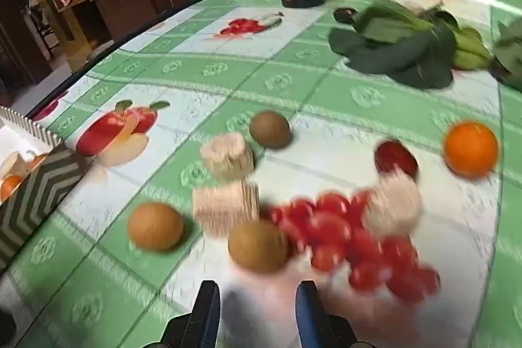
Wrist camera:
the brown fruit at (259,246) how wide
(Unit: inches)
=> 1 in
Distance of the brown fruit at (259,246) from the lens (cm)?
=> 13 cm
